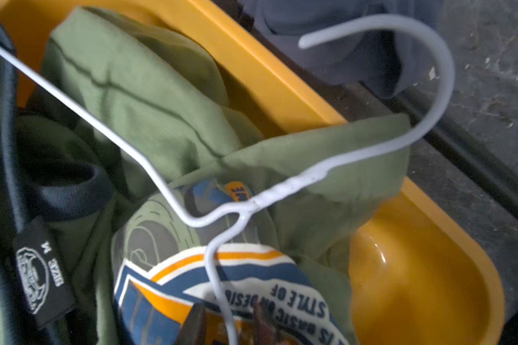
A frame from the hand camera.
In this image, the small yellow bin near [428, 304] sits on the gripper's right.
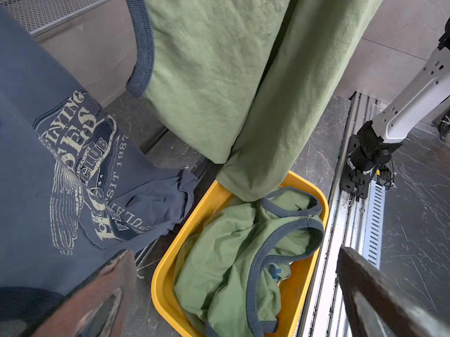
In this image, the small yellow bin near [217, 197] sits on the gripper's left.
